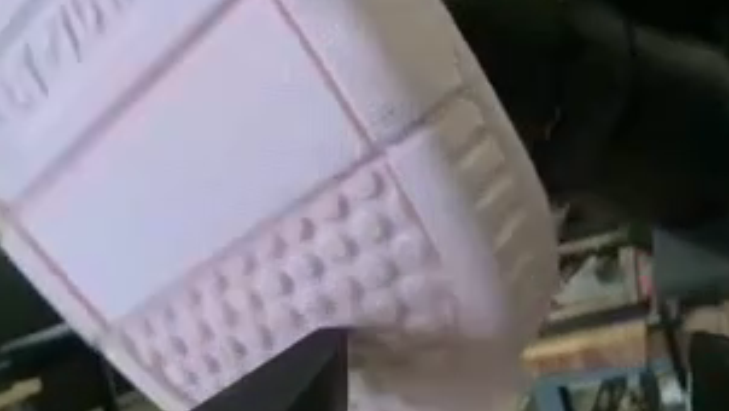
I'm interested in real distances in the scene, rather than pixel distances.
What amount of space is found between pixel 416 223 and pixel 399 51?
22 mm

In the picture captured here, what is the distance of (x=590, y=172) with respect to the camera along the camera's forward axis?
0.624ft

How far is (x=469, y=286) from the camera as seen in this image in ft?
0.339

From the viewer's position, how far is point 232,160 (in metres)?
0.111

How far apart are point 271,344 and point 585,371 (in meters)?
1.396

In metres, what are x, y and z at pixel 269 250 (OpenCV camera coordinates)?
(-0.013, 0.006, 0.114)

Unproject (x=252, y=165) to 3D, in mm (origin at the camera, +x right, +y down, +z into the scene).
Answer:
(-15, -5, 109)

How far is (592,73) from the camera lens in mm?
179

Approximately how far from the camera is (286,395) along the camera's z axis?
0.082 meters

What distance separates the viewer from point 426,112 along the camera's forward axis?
96mm

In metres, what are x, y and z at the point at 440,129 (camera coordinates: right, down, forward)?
(0.010, -0.009, 0.097)

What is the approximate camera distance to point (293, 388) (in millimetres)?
84

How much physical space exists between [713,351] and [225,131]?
0.070m

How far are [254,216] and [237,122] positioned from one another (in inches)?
0.54

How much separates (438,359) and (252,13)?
5.3cm

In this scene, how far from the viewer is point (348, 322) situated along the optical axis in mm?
114

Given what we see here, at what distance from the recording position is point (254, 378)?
8.7 centimetres
